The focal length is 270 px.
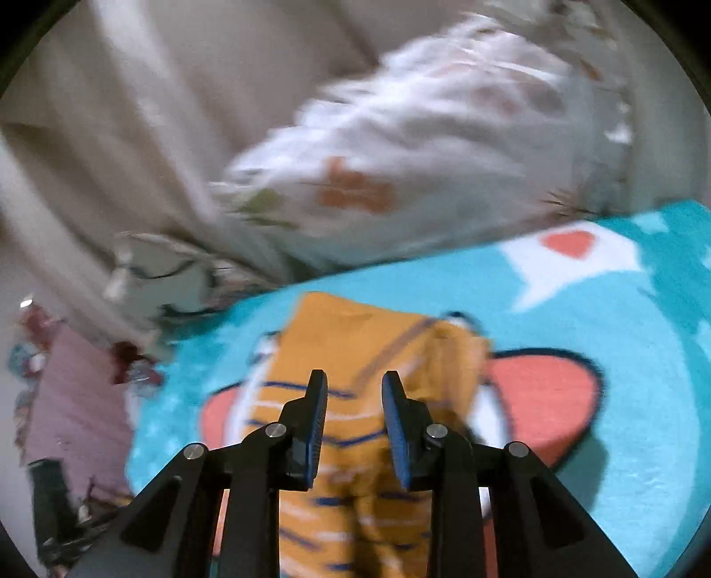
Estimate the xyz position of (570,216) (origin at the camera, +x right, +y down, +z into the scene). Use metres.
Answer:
(0.240, -0.097, 0.216)

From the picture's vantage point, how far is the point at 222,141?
10.77 inches

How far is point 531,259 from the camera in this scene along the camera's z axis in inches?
9.02

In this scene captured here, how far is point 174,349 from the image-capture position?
0.601 metres

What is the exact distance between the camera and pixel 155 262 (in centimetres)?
37.0

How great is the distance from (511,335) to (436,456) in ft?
0.589

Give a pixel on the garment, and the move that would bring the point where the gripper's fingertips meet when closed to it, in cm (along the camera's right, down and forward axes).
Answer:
(356,338), offset (0.3, -0.7, 11.1)

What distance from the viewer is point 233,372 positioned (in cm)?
40.1

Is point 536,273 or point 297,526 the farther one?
point 536,273

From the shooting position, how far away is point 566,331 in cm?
17.4

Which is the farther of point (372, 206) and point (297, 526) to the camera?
point (372, 206)

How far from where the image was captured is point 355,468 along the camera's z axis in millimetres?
166

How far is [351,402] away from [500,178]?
23.2 cm

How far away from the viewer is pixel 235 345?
44.3cm

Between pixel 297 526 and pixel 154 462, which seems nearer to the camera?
pixel 297 526

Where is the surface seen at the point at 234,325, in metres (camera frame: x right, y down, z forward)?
(-0.219, 0.038, 0.482)

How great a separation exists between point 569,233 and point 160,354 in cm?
81.6

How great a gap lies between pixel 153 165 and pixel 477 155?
0.455 meters
